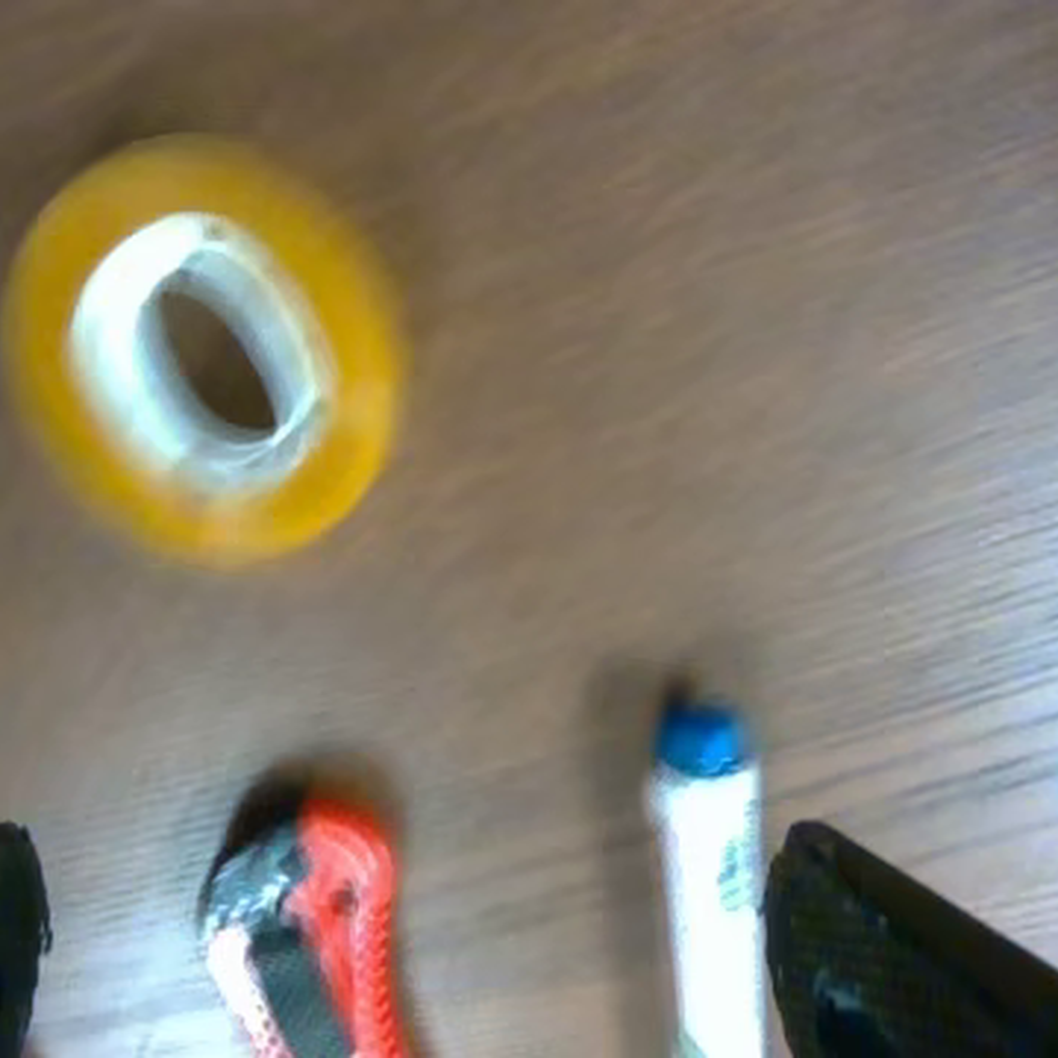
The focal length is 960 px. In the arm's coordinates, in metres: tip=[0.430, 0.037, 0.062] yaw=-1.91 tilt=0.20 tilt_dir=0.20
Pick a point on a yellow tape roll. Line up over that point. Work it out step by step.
Yellow tape roll: pixel (183, 218)
Where the gripper would land: (453, 616)
Gap right in the image ≈ -0.036 m
Gap up in the image ≈ 0.063 m
Image right, in the arm's axes = (cos(yaw), sin(yaw)) = (cos(-1.91), sin(-1.91)) = (-0.333, -0.943)
Image up, in the arm's axes = (-sin(yaw), cos(yaw)) = (0.943, -0.333)
Move = gap right * image right + gap up * image up = -0.036 * (-0.333, -0.943) + 0.063 * (0.943, -0.333) = (0.071, 0.013) m
Target = tip + move = (0.430, 0.037) + (0.071, 0.013) = (0.501, 0.050) m
Length of the move = sqrt(0.071^2 + 0.013^2) = 0.072 m
Lined up before moving (within 0.02 m)? 0.072 >= 0.02, so no
